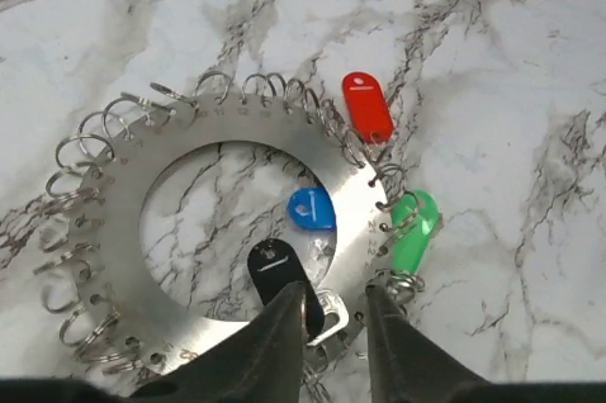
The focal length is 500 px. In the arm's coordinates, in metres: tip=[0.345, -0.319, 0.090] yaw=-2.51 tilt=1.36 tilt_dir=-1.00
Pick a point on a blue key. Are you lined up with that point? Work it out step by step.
Blue key: pixel (309, 205)
Where the gripper would land if lowered straight down: (300, 355)
Offset right in the picture ≈ 0.000 m
Offset up in the picture ≈ 0.068 m
Picture right, in the arm's axes = (cos(yaw), sin(yaw)) = (cos(-2.51), sin(-2.51)) = (-0.807, -0.590)
Picture up, in the arm's axes = (-sin(yaw), cos(yaw)) = (0.590, -0.807)
Move = offset right * picture right + offset up * picture up = 0.000 * (-0.807, -0.590) + 0.068 * (0.590, -0.807) = (0.040, -0.055) m
Goal = tip + move = (0.345, -0.319) + (0.040, -0.055) = (0.385, -0.374) m
Distance to move = sqrt(0.040^2 + (-0.055)^2) = 0.068 m
Lined up (within 0.02 m)? 0.068 >= 0.02, so no
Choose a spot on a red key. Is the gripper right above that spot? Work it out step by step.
Red key: pixel (363, 94)
Where the gripper would land if lowered straight down: (300, 355)
Offset right in the picture ≈ 0.026 m
Offset up in the picture ≈ 0.140 m
Picture right, in the arm's axes = (cos(yaw), sin(yaw)) = (cos(-2.51), sin(-2.51)) = (-0.807, -0.590)
Picture up, in the arm's axes = (-sin(yaw), cos(yaw)) = (0.590, -0.807)
Move = offset right * picture right + offset up * picture up = 0.026 * (-0.807, -0.590) + 0.140 * (0.590, -0.807) = (0.062, -0.128) m
Goal = tip + move = (0.345, -0.319) + (0.062, -0.128) = (0.407, -0.447) m
Distance to move = sqrt(0.062^2 + (-0.128)^2) = 0.142 m
Lined up (within 0.02 m)? 0.142 >= 0.02, so no
